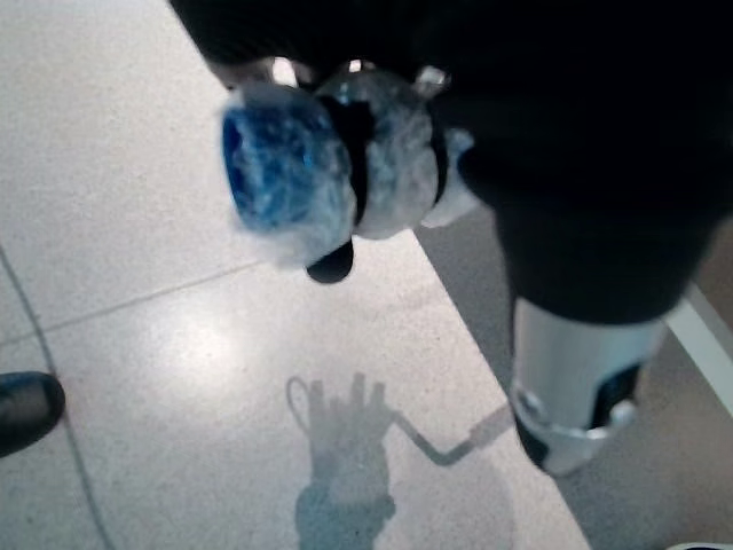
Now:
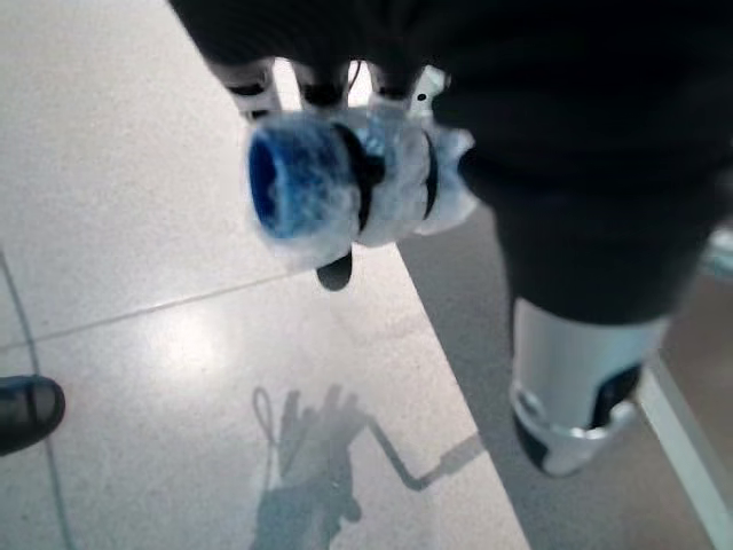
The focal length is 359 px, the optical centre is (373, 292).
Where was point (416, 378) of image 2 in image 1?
[436, 350]
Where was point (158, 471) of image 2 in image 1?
[168, 463]
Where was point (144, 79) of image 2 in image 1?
[126, 65]
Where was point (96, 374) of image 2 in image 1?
[96, 366]
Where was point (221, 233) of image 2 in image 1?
[217, 213]
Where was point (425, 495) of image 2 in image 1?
[456, 472]
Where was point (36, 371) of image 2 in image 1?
[32, 368]
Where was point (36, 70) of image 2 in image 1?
[15, 65]
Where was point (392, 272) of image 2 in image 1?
[400, 242]
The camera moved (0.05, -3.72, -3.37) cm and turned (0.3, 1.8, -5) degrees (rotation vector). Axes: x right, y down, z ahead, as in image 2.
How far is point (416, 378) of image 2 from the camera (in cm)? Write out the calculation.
Match in image 1: (436, 350)
Lens distortion: small
Corrected for the turn = (436, 350) rotated by (-0.3, -1.8, 5) degrees = (419, 356)
Disparity in y = 356 − 378 = -22 px
Pixels from centre = 356 − 292 = 64 px
Depth = (focal length × move down − pixels from centre × move ahead) ÷ disparity = (359 × (-3.72) − 64 × (-3.37)) ÷ (-22) = (-1335.48 − (-215.68)) ÷ (-22) = -1119.8 ÷ (-22) = 50.9 cm
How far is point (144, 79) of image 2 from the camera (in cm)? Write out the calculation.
Match in image 1: (126, 65)
Lens distortion: small
Corrected for the turn = (126, 65) rotated by (-0.3, -1.8, 5) degrees = (131, 41)
Disparity in y = 41 − 79 = -38 px
Pixels from centre = 41 − 292 = -251 px
Depth = (focal length × move down − pixels from centre × move ahead) ÷ disparity = (359 × (-3.72) − (-251) × (-3.37)) ÷ (-38) = (-1335.48 − 845.87) ÷ (-38) = -2181.35 ÷ (-38) = 57.4 cm
